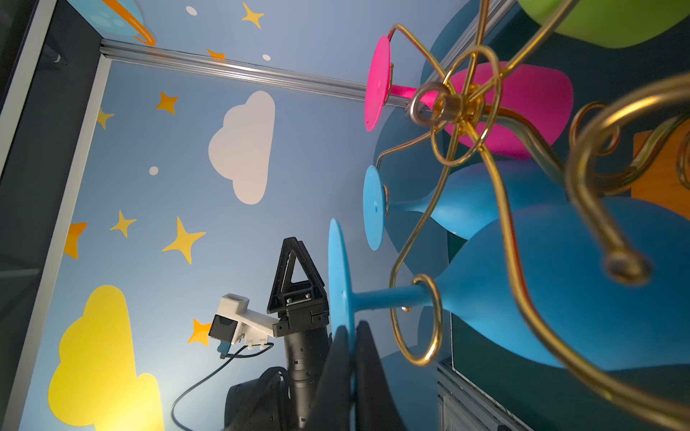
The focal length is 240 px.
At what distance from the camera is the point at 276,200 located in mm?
659

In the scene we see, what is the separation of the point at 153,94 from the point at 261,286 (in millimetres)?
554

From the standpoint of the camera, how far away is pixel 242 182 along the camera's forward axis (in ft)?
2.134

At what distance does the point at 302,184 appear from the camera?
68.0cm

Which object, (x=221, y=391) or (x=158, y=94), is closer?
(x=221, y=391)

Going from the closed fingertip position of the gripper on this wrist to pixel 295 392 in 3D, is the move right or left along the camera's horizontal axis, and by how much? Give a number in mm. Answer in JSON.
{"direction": "left", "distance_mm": 59}

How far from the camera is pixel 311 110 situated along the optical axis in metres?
0.721

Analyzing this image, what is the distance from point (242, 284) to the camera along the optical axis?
0.610 meters

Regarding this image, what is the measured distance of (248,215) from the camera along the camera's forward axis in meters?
0.639

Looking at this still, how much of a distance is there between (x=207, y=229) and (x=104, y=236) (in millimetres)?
222

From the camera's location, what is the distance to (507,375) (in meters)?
0.455

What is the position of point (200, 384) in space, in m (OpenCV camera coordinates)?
(-0.339, 0.403, 0.558)

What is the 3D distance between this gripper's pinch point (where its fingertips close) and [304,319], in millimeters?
210

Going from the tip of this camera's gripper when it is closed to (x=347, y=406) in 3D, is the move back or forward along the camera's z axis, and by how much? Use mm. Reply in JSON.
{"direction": "back", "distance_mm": 33}

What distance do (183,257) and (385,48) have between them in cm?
63.6

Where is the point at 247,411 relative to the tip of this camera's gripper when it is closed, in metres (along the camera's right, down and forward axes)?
(-0.107, 0.165, 0.167)

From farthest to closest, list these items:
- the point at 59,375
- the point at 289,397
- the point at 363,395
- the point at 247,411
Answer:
1. the point at 59,375
2. the point at 289,397
3. the point at 247,411
4. the point at 363,395

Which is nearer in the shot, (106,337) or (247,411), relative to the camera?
(247,411)

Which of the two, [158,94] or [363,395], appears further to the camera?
[158,94]

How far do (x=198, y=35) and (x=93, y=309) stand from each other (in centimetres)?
63.8

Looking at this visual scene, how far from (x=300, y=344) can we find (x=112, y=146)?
2.233ft

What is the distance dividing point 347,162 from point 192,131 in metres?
0.424

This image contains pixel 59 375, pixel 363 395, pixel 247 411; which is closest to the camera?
pixel 363 395

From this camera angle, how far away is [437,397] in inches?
25.97

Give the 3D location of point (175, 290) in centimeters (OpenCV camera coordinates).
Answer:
(-41.1, 20.6, 58.0)

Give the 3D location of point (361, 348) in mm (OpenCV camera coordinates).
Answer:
(4, 45, 77)

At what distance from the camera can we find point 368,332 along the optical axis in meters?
0.085
